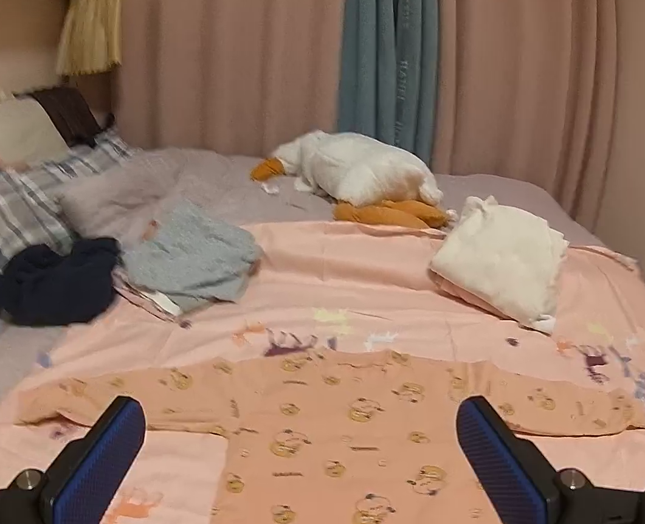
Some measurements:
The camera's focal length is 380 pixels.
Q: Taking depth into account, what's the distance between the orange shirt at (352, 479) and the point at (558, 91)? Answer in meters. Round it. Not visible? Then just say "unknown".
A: 1.59
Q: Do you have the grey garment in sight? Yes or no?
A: Yes
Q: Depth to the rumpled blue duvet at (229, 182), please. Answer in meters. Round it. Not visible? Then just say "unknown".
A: unknown
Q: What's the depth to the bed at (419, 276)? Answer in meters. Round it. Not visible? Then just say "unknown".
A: 0.73
